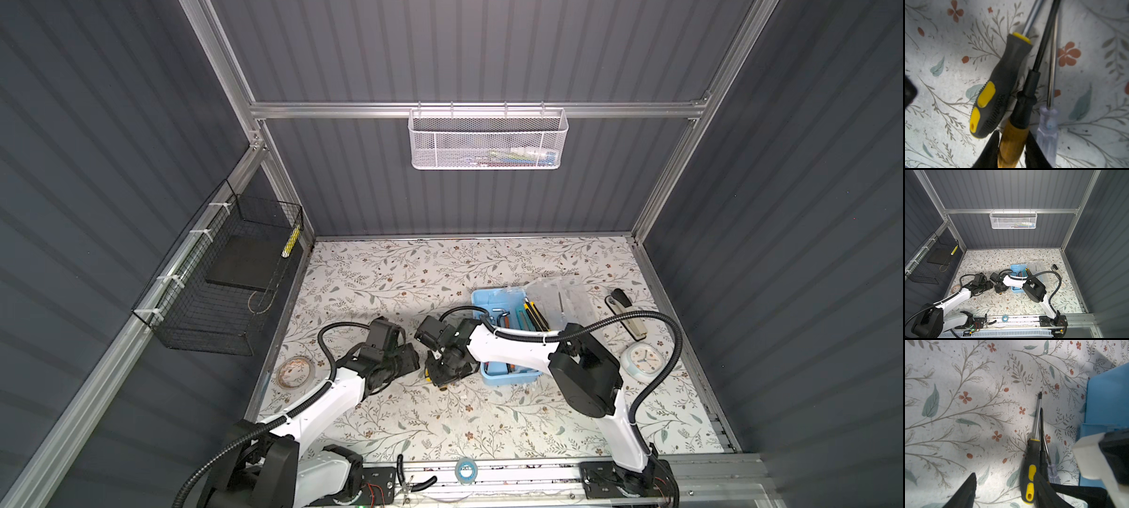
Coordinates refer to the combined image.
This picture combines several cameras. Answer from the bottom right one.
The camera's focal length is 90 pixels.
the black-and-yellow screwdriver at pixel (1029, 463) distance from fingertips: 2.3 in.
